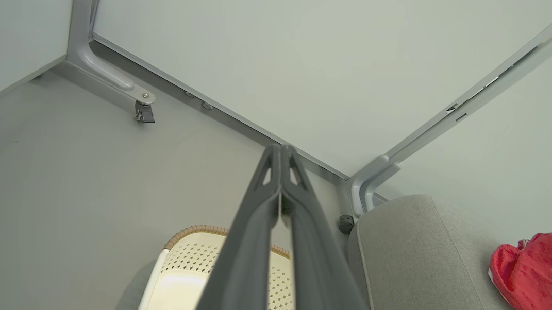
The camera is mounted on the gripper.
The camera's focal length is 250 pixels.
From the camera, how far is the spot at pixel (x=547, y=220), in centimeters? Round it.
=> 110 centimeters.
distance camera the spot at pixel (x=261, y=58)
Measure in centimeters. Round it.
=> 67 centimeters.
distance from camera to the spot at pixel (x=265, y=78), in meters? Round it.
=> 0.71 meters.
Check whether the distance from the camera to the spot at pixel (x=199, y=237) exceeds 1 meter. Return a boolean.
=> False
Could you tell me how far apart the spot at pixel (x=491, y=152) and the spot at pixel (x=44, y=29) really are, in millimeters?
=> 1266 millimeters.
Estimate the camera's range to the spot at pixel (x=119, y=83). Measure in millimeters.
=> 590 millimeters.
